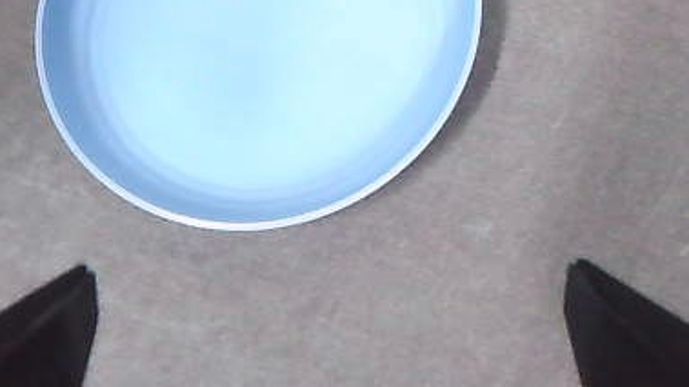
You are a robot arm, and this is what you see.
Prompt: Is 540 mm more than the distance from the fingertips to the blue plate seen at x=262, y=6?
Response: Yep.

